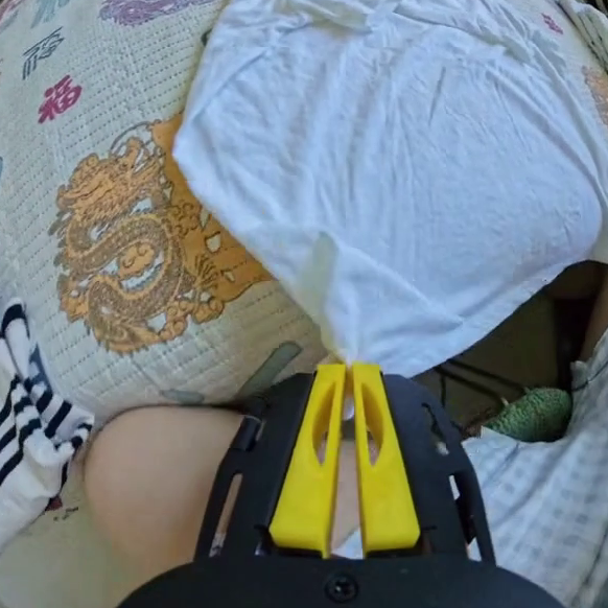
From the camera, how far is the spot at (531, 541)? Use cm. 12.8
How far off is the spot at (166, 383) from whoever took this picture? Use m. 0.201
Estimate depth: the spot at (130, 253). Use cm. 19.8
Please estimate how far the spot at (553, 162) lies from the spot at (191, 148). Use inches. 14.5
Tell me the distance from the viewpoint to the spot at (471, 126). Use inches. 9.1
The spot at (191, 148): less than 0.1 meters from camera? nope
